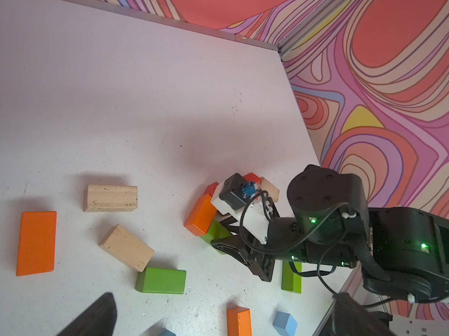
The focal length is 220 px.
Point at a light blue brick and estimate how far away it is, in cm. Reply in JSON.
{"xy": [286, 324], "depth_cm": 41.0}
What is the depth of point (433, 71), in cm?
52.8
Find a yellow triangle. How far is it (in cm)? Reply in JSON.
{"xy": [361, 118], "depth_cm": 65.7}
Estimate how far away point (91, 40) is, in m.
0.344
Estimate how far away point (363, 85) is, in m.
0.638
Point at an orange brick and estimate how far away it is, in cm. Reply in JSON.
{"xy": [37, 238], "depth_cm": 22.6}
